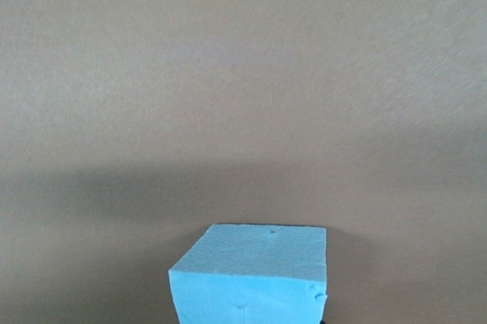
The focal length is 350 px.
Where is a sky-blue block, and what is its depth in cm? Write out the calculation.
Pixel: (249, 284)
Endpoints: (178, 315), (320, 319)
Apparent size = √((320 - 178)² + (319 - 315)²) = 142 px
Actual size ≈ 5.5 cm
Distance from the camera = focal length · actual size / apparent size = 350 · 5.5 / 142 = 13.6 cm
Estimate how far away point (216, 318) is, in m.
0.133
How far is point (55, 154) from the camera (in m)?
0.182
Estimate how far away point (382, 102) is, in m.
0.160
